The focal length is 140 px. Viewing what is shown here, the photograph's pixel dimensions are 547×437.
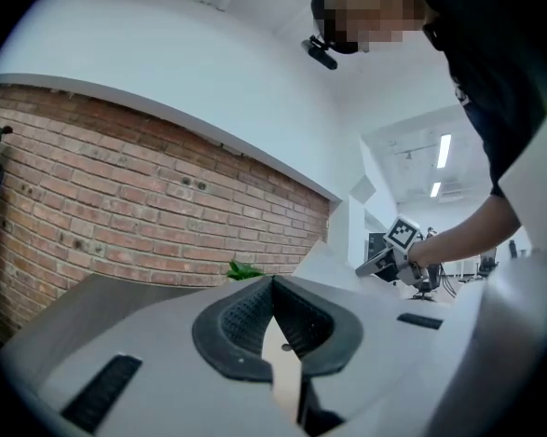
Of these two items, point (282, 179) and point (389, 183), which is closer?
point (282, 179)

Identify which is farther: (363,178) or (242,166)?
(363,178)

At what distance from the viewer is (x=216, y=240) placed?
62.2 centimetres

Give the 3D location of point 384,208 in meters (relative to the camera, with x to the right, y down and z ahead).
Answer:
(2.228, -0.182, 2.394)

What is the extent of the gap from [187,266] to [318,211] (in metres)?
1.00

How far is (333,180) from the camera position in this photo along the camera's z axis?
1087mm

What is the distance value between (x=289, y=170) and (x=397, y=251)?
68.7 centimetres

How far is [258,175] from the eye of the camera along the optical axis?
79.1 centimetres

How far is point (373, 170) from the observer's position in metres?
1.26

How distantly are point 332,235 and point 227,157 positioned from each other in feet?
3.39

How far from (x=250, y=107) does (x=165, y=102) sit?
0.41 metres

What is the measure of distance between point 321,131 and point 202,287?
1.37 metres

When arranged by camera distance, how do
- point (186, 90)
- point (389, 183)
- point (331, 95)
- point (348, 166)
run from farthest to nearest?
point (389, 183), point (331, 95), point (348, 166), point (186, 90)

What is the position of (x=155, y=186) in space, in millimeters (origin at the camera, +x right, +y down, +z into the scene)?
(-482, -123, 464)

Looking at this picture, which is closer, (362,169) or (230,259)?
(230,259)

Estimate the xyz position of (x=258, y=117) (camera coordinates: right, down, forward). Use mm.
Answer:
(-79, -532, 639)

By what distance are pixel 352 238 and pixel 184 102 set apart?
141.0 cm

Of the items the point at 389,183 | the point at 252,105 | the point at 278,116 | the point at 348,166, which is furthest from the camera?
the point at 389,183

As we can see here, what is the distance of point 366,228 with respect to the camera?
2.00 metres

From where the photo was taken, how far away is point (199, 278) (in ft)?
1.83

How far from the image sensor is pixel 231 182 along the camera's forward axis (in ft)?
2.25

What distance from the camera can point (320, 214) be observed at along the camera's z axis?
1.17 m

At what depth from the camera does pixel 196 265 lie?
21.84 inches
